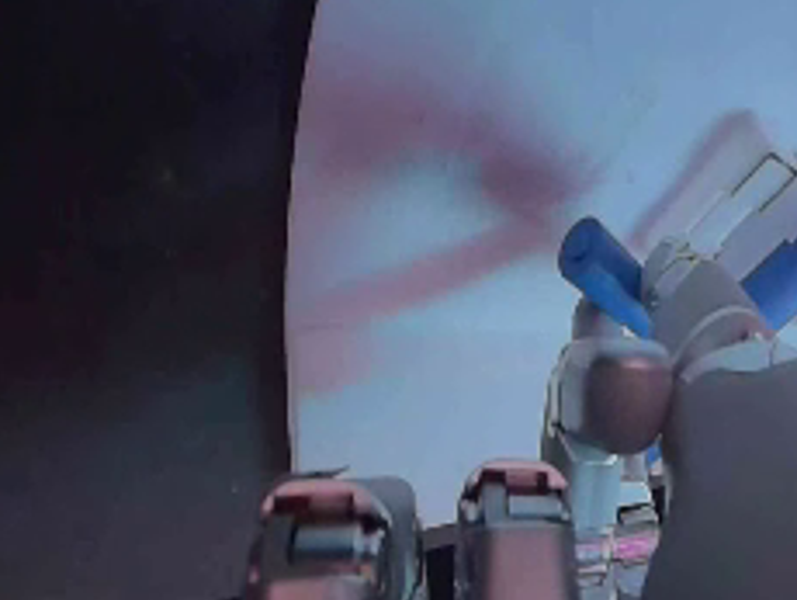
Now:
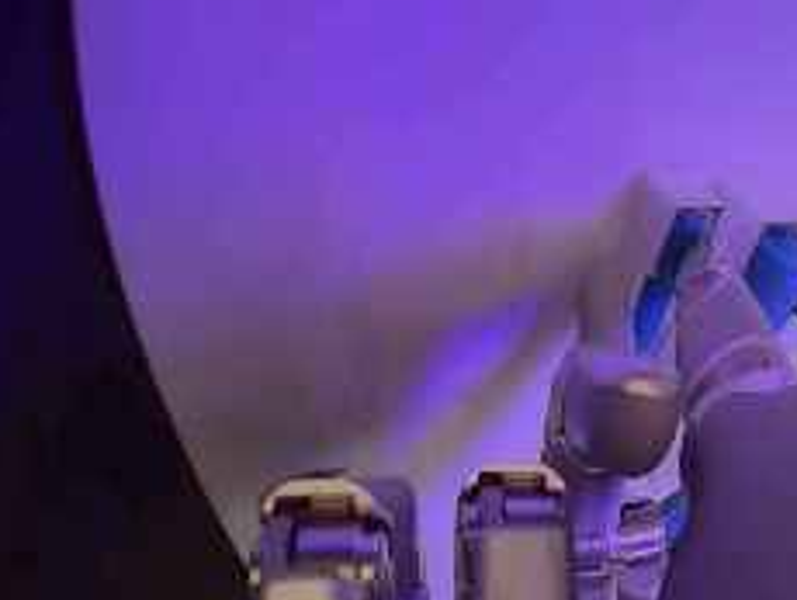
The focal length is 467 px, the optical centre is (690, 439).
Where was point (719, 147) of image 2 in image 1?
out of view
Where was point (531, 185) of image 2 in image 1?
[670, 64]
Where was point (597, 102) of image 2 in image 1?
[742, 30]
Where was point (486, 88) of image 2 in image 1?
out of view
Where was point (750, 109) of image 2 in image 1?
out of view
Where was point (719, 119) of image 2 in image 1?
out of view
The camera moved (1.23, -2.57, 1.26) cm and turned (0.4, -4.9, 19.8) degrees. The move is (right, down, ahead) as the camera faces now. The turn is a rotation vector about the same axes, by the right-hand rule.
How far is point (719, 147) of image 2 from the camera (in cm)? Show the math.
Match in image 1: out of view, so can't triangulate
Depth ≈ 12.3 cm
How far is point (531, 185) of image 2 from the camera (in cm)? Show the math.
Match in image 1: (670, 64)
Lens distortion: too large to triangulate
Depth ≈ 9.0 cm
